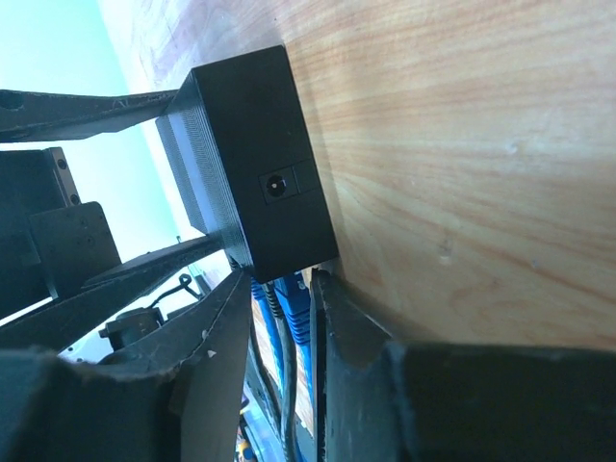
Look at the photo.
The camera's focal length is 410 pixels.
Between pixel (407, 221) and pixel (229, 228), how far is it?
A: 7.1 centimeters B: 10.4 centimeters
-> A
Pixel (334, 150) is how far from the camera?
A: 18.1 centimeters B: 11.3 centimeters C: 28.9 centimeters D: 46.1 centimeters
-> B
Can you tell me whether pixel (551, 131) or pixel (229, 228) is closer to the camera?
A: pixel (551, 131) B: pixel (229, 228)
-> A
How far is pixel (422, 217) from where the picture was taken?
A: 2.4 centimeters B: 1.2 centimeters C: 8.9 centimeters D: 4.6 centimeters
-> C
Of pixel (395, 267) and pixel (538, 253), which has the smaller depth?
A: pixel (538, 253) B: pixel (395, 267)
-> A
